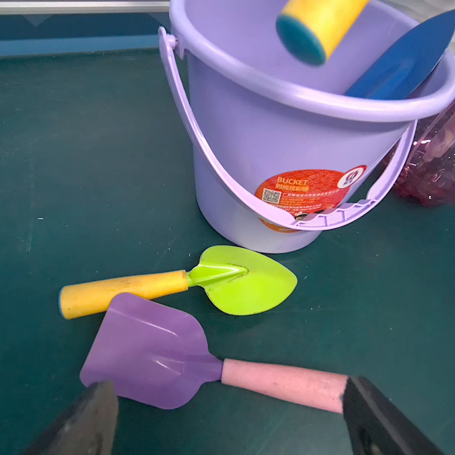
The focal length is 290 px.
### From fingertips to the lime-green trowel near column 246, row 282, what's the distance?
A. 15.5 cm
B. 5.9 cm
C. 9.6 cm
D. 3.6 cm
A

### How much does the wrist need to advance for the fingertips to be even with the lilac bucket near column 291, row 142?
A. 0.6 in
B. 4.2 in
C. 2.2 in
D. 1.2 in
B

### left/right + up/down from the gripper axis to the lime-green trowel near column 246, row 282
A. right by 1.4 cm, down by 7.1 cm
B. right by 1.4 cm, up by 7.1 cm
A

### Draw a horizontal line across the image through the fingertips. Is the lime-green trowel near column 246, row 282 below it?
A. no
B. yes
A

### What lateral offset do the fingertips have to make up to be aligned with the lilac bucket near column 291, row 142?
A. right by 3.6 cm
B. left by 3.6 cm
A

